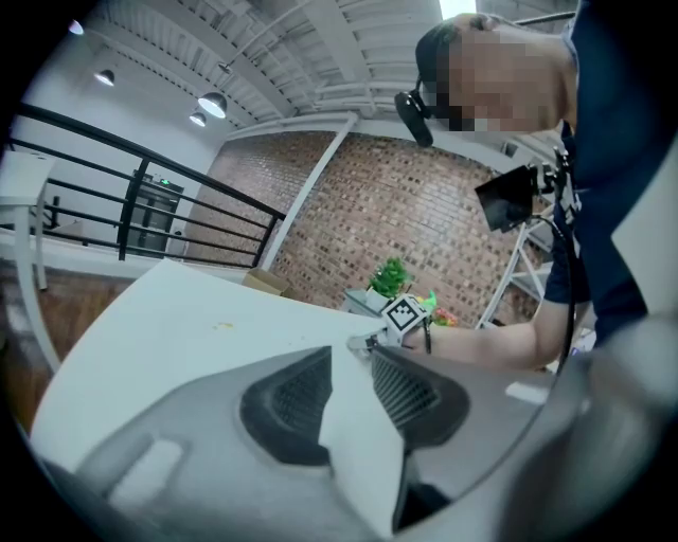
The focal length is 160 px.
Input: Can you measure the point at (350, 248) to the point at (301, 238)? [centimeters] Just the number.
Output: 61.4
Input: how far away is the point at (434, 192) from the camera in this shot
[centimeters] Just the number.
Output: 125.6
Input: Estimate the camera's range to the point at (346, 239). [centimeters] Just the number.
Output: 155.0
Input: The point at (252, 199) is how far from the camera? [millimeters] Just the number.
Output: 1402
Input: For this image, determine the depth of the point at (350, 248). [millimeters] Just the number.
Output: 1526
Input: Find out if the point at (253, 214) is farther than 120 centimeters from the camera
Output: Yes
